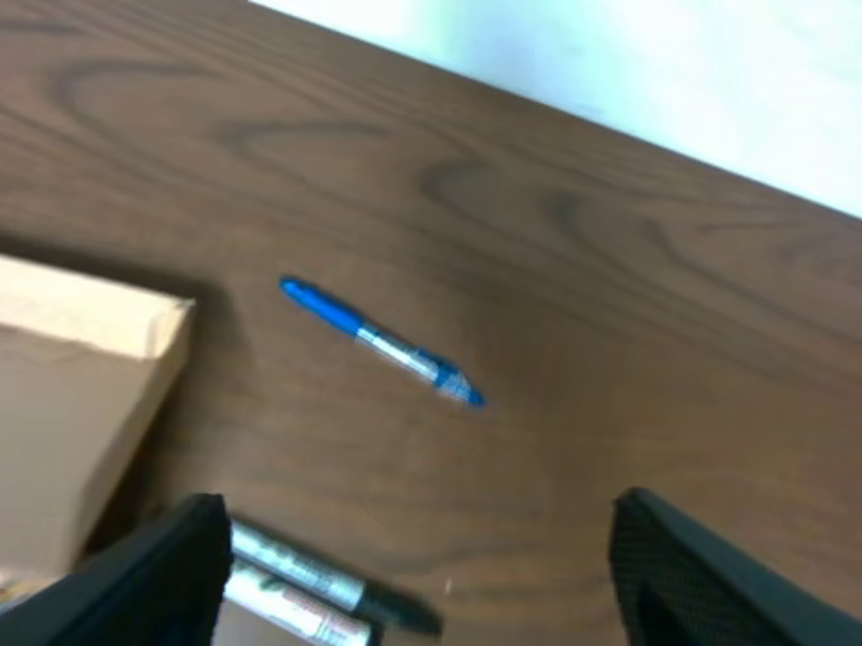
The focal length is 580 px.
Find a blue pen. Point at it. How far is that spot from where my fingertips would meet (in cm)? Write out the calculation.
Where the fingertips would meet: at (413, 534), depth ≈ 9.5 cm
Blue pen: at (439, 370), depth ≈ 36.1 cm
Forward = object depth − fingertip depth = 36.1 − 9.5 = 26.6 cm
Right of the fingertips ≈ 1.5 cm
Down from the fingertips ≈ -0.4 cm
Straight-line distance = √(forward² + right² + down²) = √(26.6² + 1.5² + (-0.4)²) = 26.6 cm
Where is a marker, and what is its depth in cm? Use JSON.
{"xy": [361, 598], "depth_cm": 31.2}
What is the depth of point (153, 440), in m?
0.319
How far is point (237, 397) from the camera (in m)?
0.335
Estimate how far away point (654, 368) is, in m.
0.398
